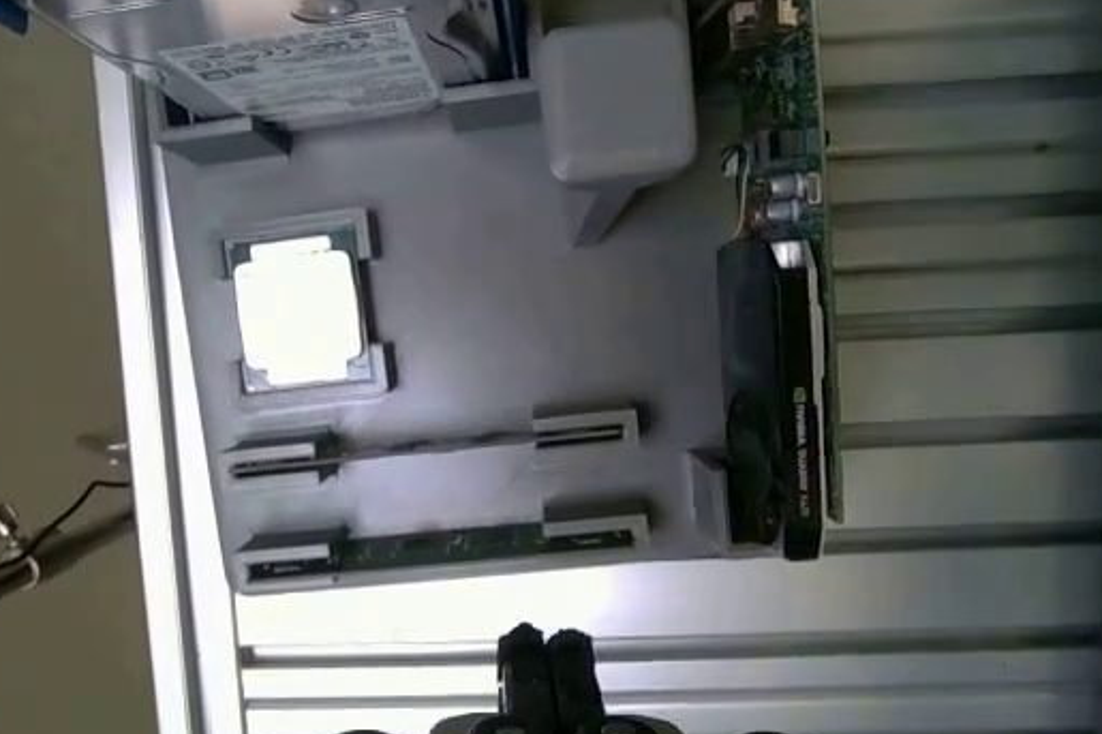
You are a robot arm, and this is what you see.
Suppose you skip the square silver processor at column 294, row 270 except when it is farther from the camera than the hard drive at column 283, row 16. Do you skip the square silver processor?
no

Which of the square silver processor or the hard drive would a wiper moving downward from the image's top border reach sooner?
the hard drive

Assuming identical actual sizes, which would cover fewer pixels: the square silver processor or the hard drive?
the square silver processor

